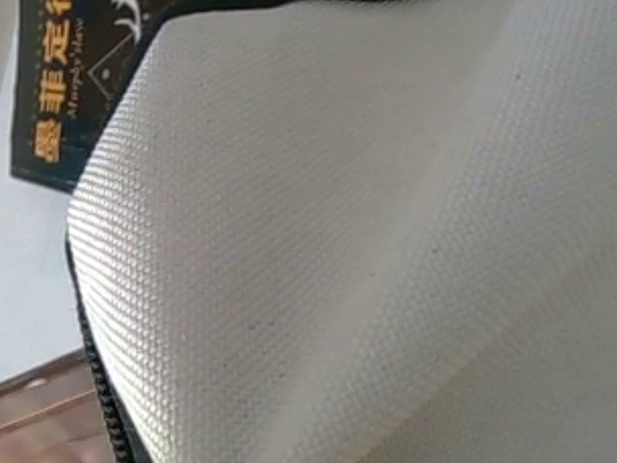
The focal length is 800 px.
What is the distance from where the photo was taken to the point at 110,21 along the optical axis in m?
0.442

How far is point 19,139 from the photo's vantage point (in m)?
0.508

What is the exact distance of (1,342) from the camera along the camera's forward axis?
22.08 inches

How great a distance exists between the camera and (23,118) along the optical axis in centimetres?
50.3

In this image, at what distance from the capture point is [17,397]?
159 mm

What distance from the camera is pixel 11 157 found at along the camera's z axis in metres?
0.515
